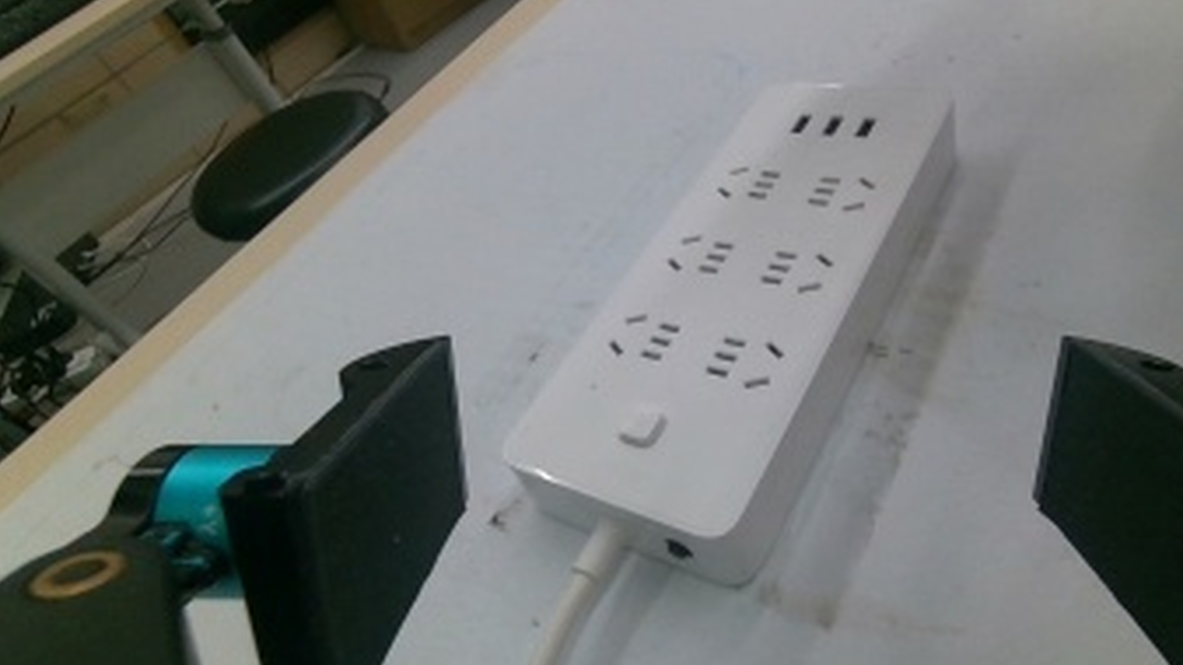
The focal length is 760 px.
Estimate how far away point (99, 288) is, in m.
1.870
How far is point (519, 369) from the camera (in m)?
0.312
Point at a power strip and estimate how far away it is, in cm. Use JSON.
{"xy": [670, 432], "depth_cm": 23.1}
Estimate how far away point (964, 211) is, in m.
0.301
